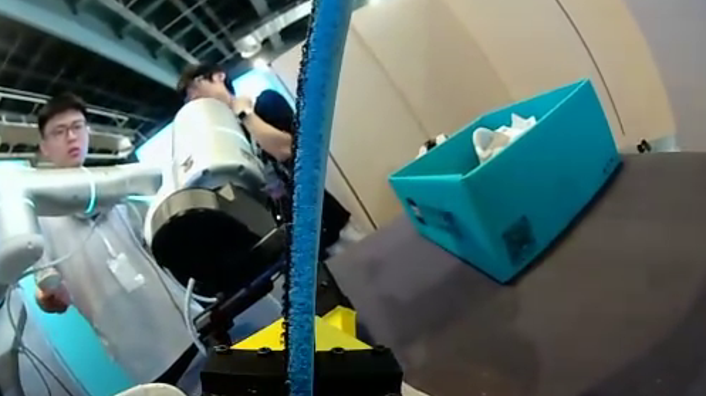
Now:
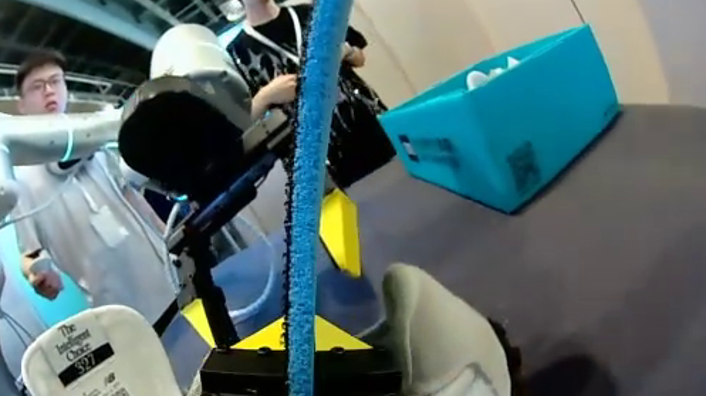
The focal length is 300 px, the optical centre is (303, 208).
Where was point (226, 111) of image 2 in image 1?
[246, 220]
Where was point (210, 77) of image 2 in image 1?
[229, 171]
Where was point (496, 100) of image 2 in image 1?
[493, 180]
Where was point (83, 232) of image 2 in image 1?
[101, 275]
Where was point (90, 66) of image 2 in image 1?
[107, 98]
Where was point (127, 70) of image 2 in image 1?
[143, 105]
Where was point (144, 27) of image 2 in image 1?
[160, 63]
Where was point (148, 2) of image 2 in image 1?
[164, 37]
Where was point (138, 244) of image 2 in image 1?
[155, 290]
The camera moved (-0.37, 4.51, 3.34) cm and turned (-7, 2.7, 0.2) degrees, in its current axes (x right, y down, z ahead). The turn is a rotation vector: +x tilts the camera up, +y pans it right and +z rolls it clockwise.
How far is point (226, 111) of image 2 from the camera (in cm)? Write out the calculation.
In image 1: (246, 220)
Lens distortion: small
Corrected for the turn = (246, 220) rotated by (7, -2.7, -0.2) degrees = (231, 183)
Parallax in y = 183 − 111 = 72 px
Pixels from centre = 183 − 208 = -25 px
Depth = (focal length × move down − pixels from centre × move ahead) ÷ parallax = (300 × 4.51 − (-25) × 3.34) ÷ 72 = (1353 − (-83.5)) ÷ 72 = 1436.5 ÷ 72 = 20.0 cm
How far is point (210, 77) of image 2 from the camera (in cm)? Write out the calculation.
In image 1: (229, 171)
Lens distortion: too large to triangulate
Depth ≈ 23.5 cm
